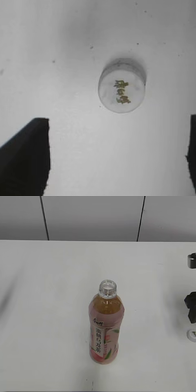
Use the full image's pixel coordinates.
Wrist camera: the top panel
Question: How much more forward travel do the fingers need to be level with the cap seen at 122,86?
Answer: 5.9 centimeters

